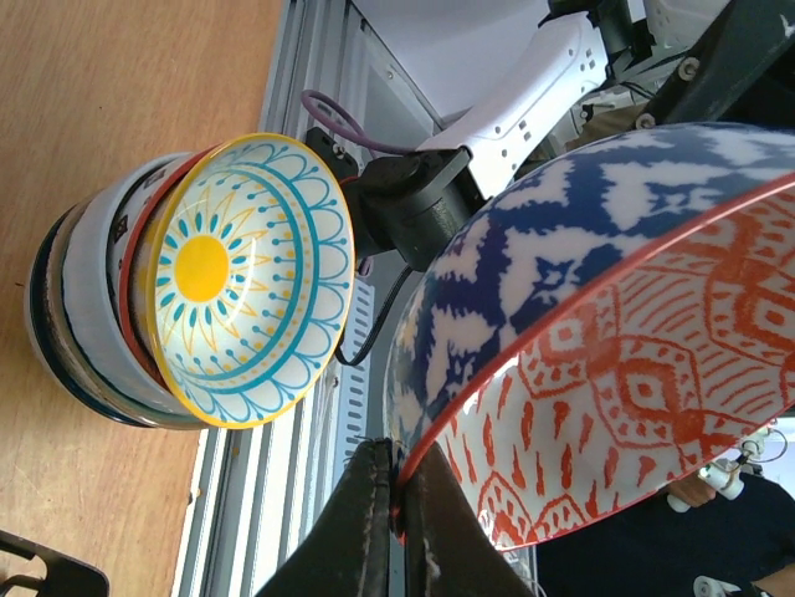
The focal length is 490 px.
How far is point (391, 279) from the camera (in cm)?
53.3
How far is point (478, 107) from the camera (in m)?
0.382
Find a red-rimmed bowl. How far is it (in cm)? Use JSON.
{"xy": [594, 341], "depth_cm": 14.2}
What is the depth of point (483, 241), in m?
0.082
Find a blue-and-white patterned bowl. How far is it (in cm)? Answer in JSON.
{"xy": [250, 289], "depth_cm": 24.7}
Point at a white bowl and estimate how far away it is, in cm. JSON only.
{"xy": [87, 291], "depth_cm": 17.2}
